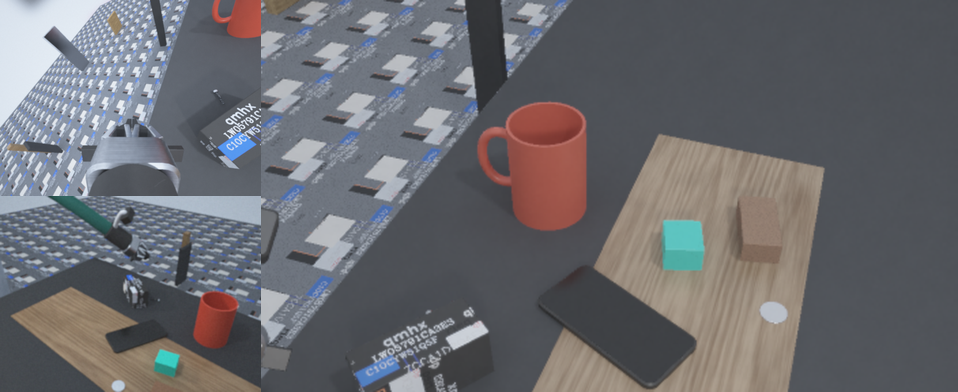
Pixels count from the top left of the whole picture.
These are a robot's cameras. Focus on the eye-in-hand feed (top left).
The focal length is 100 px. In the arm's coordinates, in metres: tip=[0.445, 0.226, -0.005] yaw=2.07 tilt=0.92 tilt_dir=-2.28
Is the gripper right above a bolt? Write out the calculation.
Bolt: at (218, 96)
Going straight down, the gripper lands at: (146, 135)
Gap right in the picture ≈ 0.138 m
Gap up in the picture ≈ 0.053 m
Picture right, in the arm's axes = (cos(yaw), sin(yaw)) = (cos(2.07), sin(2.07)) = (-0.479, 0.878)
Picture up, in the arm's axes = (-sin(yaw), cos(yaw)) = (-0.878, -0.479)
Move = gap right × picture right + gap up × picture up = 0.138 × (-0.479, 0.878) + 0.053 × (-0.878, -0.479) = (-0.113, 0.096) m
Target = tip + move = (0.445, 0.226) + (-0.113, 0.096) = (0.332, 0.322) m
Distance to move = √((-0.113)² + 0.096²) = 0.148 m
Lined up (within 0.02 m)? 0.148 ≥ 0.02, so no
